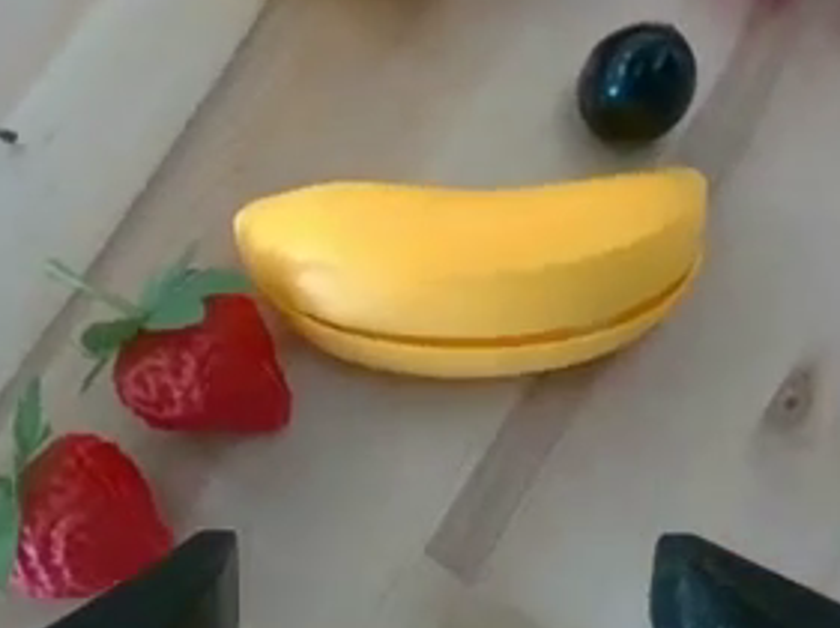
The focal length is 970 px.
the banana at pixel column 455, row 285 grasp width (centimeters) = 3.4
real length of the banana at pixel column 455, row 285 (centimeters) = 8.5
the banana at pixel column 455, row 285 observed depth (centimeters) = 17.6
